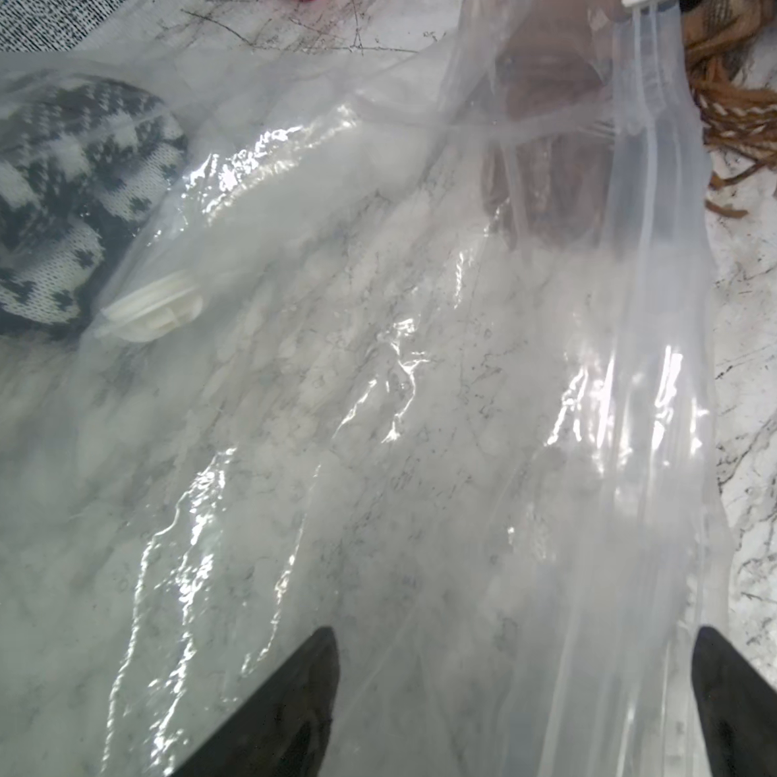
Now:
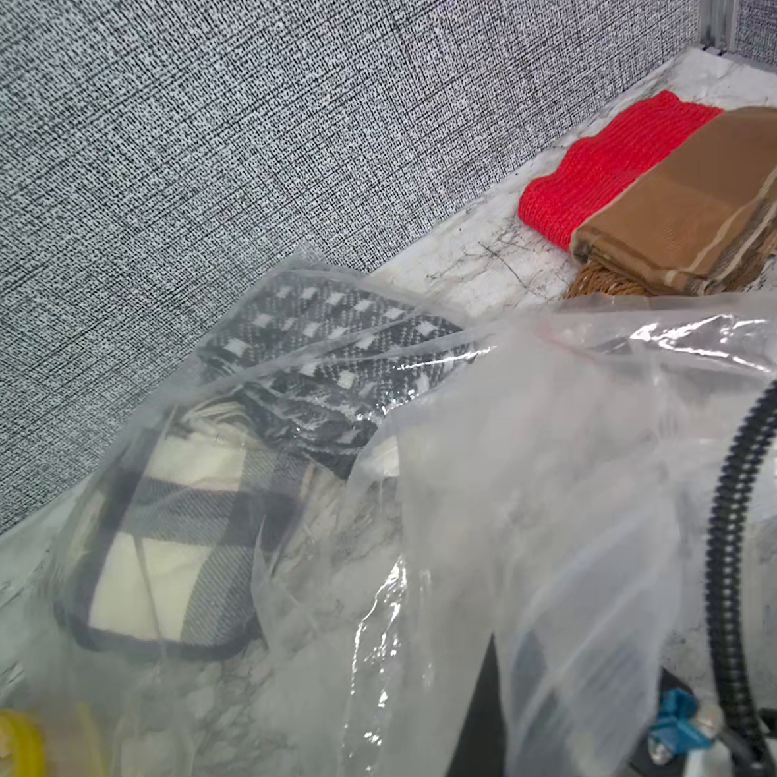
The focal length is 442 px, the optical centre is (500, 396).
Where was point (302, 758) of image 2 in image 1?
[6, 716]
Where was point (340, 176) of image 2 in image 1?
out of view
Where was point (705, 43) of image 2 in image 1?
out of view
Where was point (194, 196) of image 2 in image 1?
out of view
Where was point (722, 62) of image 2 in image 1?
out of view
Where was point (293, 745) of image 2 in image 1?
out of view
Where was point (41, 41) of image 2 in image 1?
out of view
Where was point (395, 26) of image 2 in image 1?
out of view
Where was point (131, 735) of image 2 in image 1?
out of view
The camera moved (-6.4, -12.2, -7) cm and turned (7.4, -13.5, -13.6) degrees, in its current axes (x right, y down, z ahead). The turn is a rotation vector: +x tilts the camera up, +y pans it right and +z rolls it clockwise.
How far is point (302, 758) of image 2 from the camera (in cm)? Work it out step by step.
In image 1: (6, 716)
Lens distortion: small, but non-square pixels can throw off triangulation
Depth by eye ≈ 30.3 cm
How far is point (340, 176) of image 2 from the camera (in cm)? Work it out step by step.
In image 1: out of view, so can't triangulate
Depth by eye ≈ 50.6 cm
